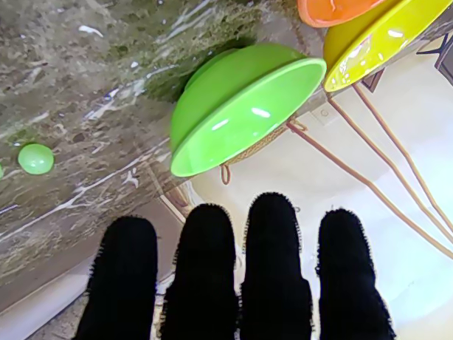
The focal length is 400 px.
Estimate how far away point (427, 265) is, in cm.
76.8
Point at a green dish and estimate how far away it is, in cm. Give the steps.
Pixel: (250, 86)
Endpoints: (171, 145), (300, 53)
Size in pixels = sqrt((300 - 171)**2 + (145 - 53)**2) = 158 px
True size ~ 11.2 cm
Distance from the camera = focal length * true size / size in pixels = 400 * 11.2 / 158 = 28.4 cm
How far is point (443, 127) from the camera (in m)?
0.906
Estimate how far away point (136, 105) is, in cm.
29.5
